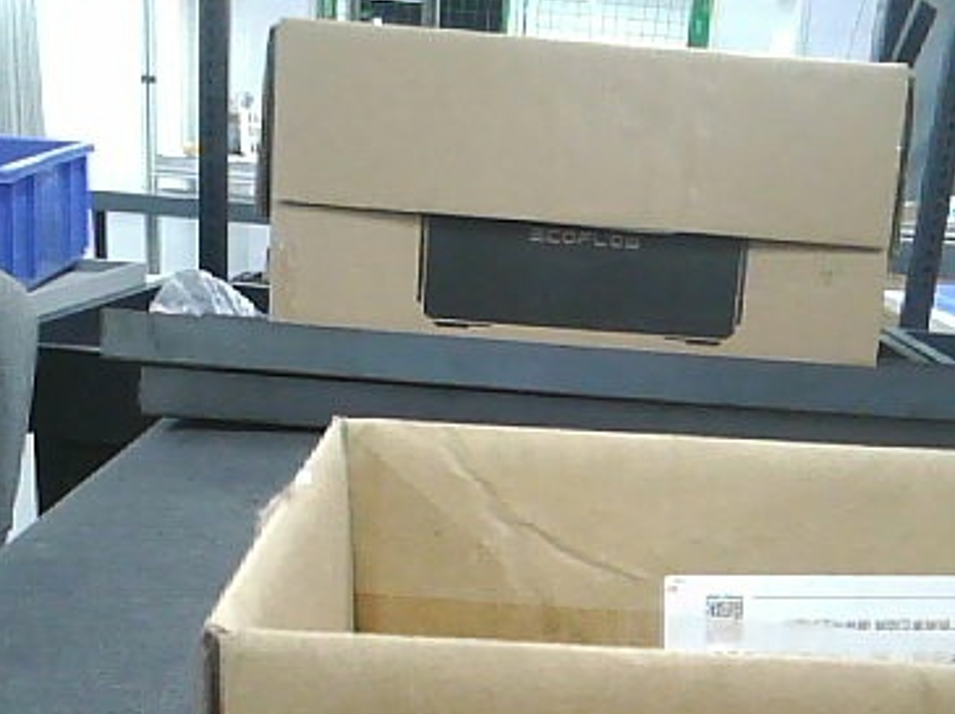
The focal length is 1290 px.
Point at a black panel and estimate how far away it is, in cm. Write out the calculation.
Location: (582, 281)
Opposite edges: (422, 267), (741, 290)
Span in pixels = √((741 − 422)² + (290 − 267)²) = 320 px
Physical span ≈ 24.1 cm
Depth = focal length × physical span / span in pixels = 1290 × 24.1 / 320 = 97.2 cm
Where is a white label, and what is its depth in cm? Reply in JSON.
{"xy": [846, 621], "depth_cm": 35.7}
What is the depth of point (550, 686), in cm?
21.2
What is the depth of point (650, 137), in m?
0.926
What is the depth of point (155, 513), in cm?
78.5
